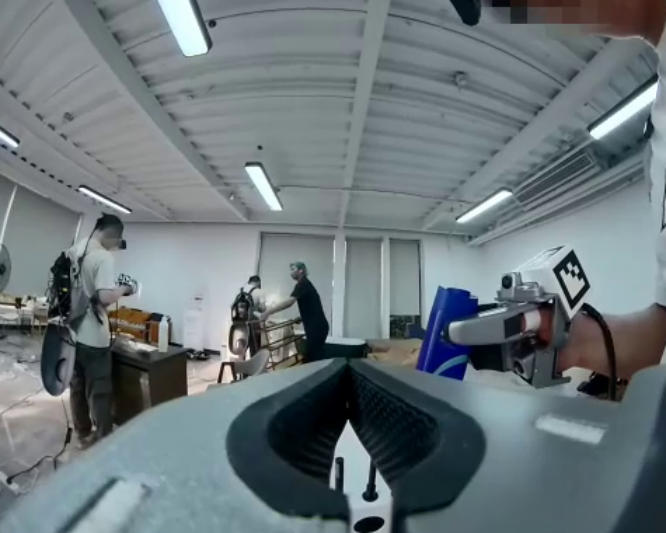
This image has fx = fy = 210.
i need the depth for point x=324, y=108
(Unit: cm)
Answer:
I'd estimate 166.6 centimetres.
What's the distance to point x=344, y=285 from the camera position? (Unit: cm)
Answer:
Around 432.9 centimetres.
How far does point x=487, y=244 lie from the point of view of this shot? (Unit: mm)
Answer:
Approximately 4197 millimetres.
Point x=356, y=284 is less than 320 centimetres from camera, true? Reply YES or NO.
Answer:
NO
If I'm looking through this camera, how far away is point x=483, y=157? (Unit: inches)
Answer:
I'd estimate 80.7 inches.
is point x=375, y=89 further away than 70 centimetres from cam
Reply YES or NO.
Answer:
YES
